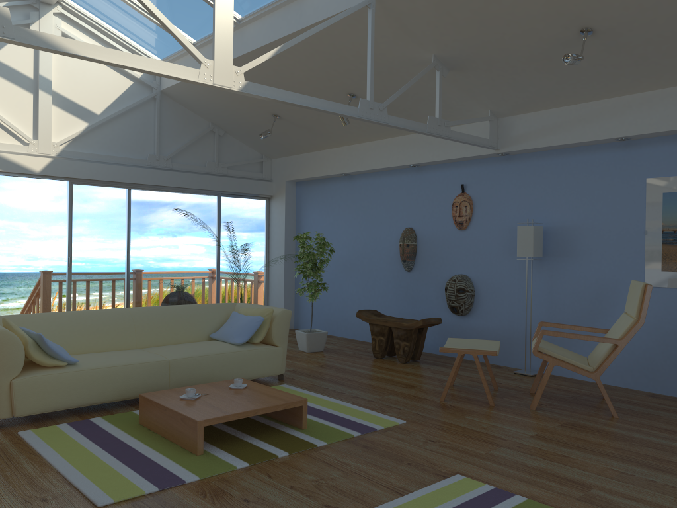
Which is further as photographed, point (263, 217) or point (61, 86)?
point (263, 217)

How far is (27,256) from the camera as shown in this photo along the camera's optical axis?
12595mm

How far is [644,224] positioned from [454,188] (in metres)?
2.09

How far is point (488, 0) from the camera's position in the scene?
174 inches

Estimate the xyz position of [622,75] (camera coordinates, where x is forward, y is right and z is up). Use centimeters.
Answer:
(480, 232, 146)

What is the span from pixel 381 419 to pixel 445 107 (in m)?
3.40

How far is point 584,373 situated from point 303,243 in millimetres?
3350

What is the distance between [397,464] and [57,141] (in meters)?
5.72

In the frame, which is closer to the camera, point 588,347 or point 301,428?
point 301,428

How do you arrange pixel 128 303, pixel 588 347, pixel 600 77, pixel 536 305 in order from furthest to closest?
pixel 128 303, pixel 536 305, pixel 588 347, pixel 600 77

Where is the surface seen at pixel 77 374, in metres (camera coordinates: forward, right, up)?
(4.06, -1.80, -0.83)

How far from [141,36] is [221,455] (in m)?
5.64

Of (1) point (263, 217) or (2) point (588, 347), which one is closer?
(2) point (588, 347)

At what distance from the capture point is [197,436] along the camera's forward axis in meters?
3.32

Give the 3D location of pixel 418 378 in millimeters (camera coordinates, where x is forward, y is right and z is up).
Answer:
(5501, 747, -1163)

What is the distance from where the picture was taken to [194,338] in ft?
17.5

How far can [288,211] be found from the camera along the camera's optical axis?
8.70 meters

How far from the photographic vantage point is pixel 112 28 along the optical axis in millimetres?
7153

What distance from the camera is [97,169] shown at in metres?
7.13

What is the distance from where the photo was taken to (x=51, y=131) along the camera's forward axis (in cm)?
687

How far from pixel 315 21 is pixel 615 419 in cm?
412

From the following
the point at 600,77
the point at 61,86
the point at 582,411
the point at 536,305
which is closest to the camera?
the point at 582,411

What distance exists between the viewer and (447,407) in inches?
176
